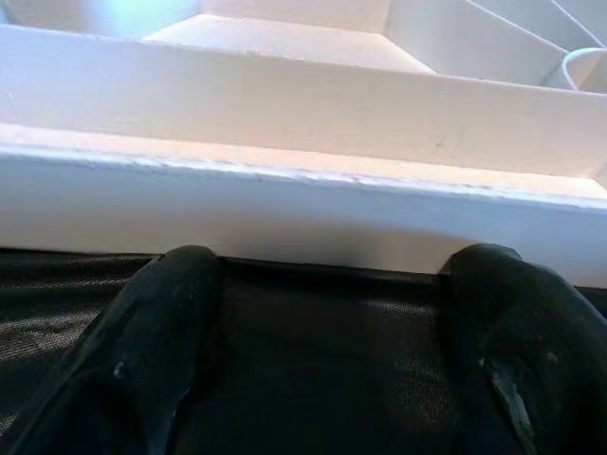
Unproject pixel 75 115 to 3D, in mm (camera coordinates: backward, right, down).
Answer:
(-92, -55, -26)

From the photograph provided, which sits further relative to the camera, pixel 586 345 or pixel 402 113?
pixel 402 113

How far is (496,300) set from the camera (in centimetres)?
7.5

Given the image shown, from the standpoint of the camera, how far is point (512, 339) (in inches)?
2.73

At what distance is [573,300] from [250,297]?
6.6 cm

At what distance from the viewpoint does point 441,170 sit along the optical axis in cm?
10.0

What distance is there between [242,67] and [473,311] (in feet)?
0.238

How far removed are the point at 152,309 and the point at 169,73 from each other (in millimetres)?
51

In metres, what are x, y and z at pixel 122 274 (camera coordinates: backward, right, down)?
(-0.093, -0.044, 0.012)

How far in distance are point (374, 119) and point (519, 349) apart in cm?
5.7

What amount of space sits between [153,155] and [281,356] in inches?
2.01

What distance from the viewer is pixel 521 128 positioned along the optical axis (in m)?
0.095

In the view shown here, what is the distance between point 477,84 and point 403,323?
5.9 cm

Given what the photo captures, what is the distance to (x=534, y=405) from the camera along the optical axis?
6.4 cm

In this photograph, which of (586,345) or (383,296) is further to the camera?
(383,296)

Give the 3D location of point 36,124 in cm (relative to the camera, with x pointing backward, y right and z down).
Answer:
(-9.4, -6.5, -2.4)

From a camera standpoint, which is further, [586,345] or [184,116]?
[184,116]

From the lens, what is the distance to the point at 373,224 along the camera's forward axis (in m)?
0.085

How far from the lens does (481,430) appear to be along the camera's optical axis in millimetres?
80

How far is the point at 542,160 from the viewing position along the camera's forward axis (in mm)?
102

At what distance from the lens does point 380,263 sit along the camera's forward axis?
3.84 inches
